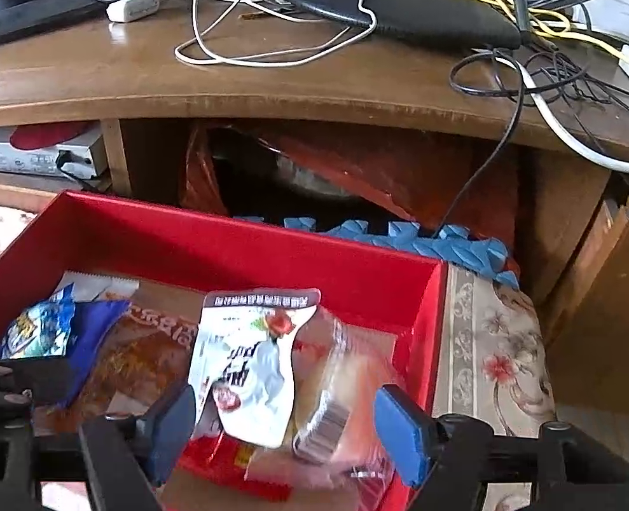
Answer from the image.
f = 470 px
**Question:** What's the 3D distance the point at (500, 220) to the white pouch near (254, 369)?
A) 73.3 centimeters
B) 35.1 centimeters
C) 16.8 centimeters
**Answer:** B

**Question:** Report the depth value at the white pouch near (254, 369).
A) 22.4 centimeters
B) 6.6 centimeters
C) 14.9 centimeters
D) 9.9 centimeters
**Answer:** A

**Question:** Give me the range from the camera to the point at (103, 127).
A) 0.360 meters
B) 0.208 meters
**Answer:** A

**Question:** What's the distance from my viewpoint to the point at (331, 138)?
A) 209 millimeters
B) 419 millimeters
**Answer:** B

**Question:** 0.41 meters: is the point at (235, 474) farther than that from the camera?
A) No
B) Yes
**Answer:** A

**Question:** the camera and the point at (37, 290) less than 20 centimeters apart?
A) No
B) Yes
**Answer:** A

